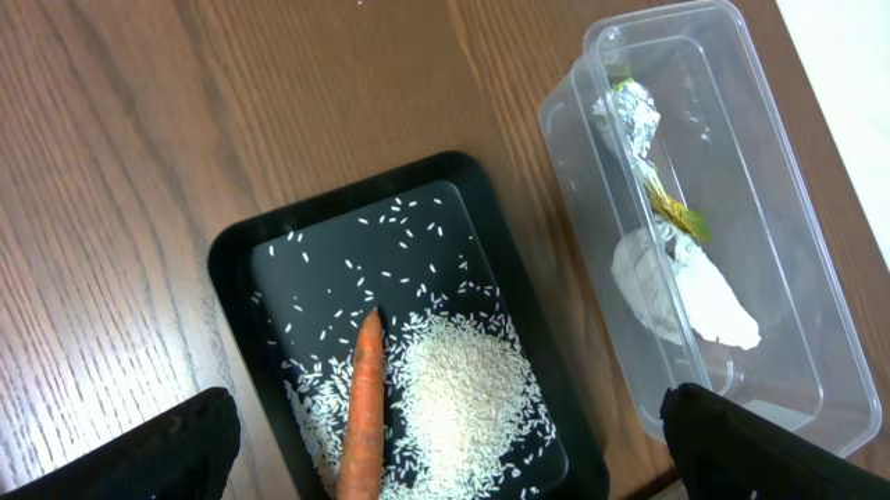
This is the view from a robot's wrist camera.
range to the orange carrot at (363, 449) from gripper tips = 22.6 cm
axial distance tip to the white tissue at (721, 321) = 22.3 cm
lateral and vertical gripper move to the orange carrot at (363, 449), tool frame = 5.4 cm left; 17.2 cm down
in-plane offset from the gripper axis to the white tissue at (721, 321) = 21.6 cm right; 13.3 cm down
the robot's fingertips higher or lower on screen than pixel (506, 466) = higher
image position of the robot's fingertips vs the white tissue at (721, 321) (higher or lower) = lower
